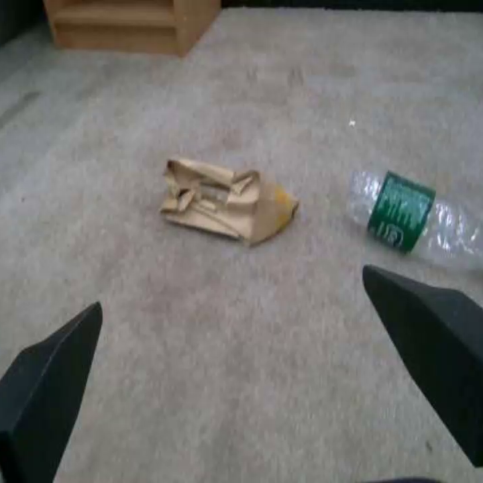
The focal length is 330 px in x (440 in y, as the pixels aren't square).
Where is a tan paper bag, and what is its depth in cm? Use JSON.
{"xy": [224, 198], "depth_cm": 40.9}
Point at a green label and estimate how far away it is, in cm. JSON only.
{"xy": [419, 216], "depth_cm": 34.9}
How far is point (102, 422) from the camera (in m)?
0.299
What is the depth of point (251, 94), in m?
0.652
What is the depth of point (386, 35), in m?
0.775
